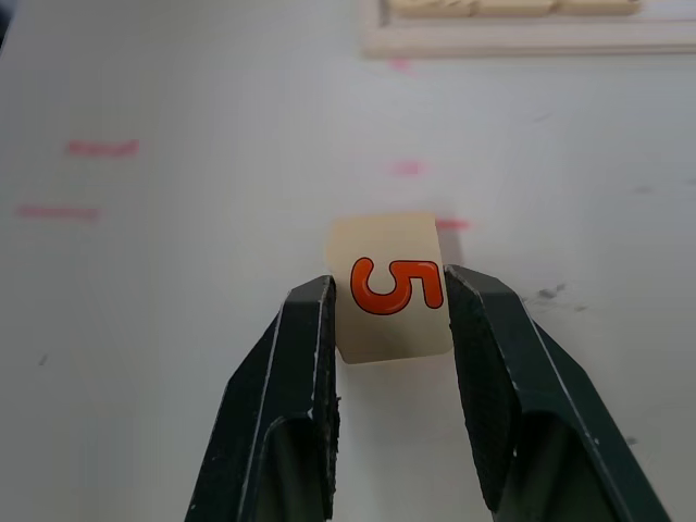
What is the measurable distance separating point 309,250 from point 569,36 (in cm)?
10.6

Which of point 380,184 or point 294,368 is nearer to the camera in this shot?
point 294,368

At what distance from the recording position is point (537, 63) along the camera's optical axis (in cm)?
13.0

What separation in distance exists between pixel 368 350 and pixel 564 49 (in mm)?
113

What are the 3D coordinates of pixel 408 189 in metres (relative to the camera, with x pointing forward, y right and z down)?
(0.118, 0.017, -0.020)

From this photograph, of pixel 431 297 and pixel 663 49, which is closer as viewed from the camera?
pixel 431 297

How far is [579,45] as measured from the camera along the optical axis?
13.0cm

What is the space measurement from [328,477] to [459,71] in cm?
11.8

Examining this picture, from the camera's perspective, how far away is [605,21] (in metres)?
0.131

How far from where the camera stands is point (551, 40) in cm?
13.0

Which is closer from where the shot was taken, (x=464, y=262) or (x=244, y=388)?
(x=244, y=388)

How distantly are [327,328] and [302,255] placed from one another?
3.9cm

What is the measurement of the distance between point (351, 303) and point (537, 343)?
4.3 cm

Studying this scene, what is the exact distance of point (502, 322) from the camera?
70mm

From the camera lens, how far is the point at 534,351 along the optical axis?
6.5 cm

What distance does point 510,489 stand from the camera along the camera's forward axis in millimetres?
64

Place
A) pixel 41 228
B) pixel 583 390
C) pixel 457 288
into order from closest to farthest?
pixel 583 390 < pixel 457 288 < pixel 41 228

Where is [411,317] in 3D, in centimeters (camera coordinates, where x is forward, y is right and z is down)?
(9.7, 1.4, 1.3)

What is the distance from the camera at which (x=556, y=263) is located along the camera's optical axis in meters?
0.111

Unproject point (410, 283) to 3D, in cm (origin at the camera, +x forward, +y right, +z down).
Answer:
(9.9, 1.5, 0.5)

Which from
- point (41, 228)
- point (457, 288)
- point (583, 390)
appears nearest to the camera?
point (583, 390)

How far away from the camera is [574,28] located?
5.15 inches

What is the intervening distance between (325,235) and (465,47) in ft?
0.247
